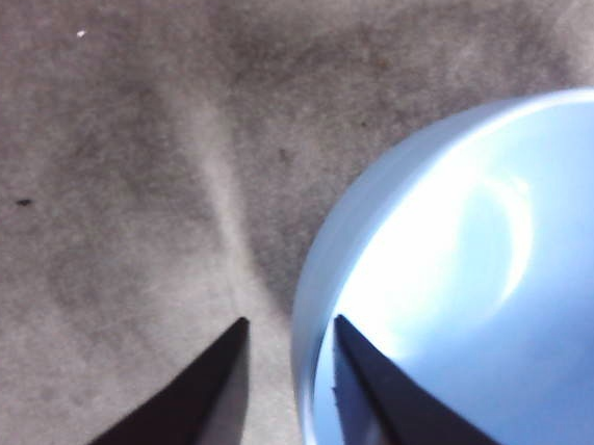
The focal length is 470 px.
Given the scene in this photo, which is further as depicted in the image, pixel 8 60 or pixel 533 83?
pixel 533 83

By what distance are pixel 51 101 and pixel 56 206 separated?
29mm

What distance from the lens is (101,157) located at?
0.131 metres

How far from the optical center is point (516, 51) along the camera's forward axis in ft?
0.524

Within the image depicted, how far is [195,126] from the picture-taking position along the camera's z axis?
0.447 feet

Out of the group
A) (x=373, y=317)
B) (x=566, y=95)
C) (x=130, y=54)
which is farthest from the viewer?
(x=373, y=317)

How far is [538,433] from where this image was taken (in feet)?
0.528

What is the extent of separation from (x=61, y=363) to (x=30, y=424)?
0.024 metres

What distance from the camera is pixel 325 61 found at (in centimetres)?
14.2

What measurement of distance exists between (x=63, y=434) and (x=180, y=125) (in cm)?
10.7

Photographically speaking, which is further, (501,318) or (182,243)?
(501,318)

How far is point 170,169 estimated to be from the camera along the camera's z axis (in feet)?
0.453

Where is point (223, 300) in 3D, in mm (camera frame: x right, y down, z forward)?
(-24, 26, 156)

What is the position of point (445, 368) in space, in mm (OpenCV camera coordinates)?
(54, 54, 175)

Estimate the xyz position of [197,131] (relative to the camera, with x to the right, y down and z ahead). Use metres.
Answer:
(-0.029, -0.027, 0.137)

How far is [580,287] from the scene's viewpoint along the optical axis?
0.555 feet

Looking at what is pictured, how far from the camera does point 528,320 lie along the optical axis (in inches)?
6.90

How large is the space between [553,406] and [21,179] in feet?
0.600

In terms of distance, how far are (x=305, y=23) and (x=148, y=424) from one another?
112mm

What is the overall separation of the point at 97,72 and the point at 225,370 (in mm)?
85

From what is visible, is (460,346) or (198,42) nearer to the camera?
(198,42)

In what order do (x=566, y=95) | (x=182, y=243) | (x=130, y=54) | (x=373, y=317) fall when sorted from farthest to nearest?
1. (x=373, y=317)
2. (x=182, y=243)
3. (x=130, y=54)
4. (x=566, y=95)

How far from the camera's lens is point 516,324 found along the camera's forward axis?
176 millimetres
